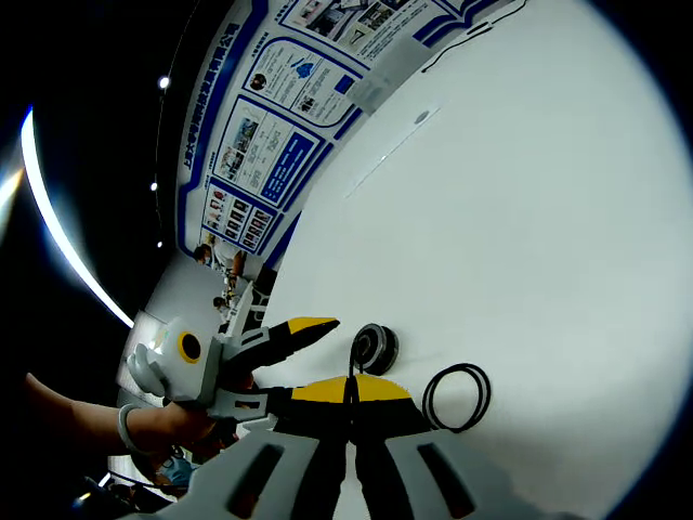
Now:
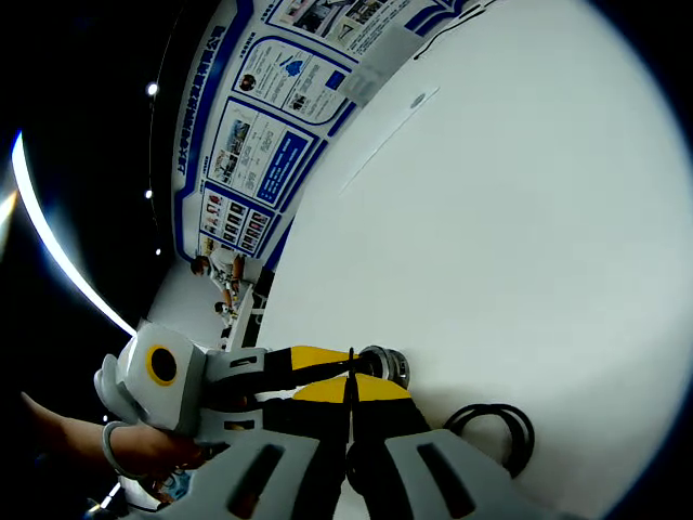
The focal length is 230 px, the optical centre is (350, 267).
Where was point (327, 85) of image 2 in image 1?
[336, 88]
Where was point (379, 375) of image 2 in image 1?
[374, 350]
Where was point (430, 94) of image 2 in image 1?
[434, 111]
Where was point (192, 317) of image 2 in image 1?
[190, 311]
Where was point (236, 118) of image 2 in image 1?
[245, 116]
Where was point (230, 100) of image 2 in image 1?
[239, 98]
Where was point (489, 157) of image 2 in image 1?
[475, 176]
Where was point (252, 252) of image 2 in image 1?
[253, 250]
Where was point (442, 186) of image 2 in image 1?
[435, 199]
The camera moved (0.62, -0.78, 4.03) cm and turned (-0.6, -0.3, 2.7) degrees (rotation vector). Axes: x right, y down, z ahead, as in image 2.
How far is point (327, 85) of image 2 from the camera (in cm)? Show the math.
Match in image 1: (336, 88)
Lens distortion: too large to triangulate
Depth: about 152.7 cm
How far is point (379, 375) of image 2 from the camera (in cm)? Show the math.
Match in image 1: (374, 350)
Lens distortion: too large to triangulate
Depth: about 13.1 cm
